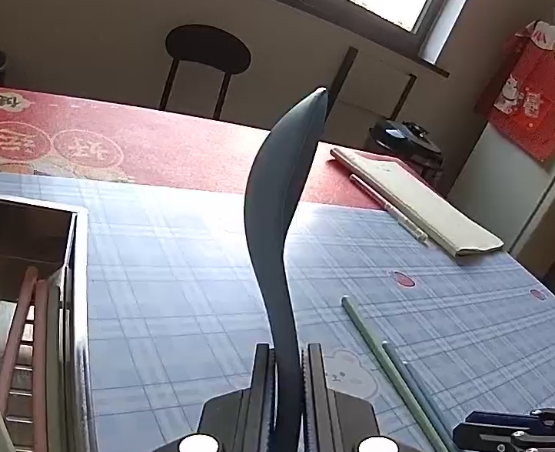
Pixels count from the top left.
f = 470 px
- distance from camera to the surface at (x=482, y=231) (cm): 69
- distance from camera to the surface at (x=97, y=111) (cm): 52
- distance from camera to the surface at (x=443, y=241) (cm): 57
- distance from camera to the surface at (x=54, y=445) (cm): 18
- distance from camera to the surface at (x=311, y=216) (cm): 50
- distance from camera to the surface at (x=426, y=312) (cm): 42
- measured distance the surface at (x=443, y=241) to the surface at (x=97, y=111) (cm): 45
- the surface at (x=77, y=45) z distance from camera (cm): 110
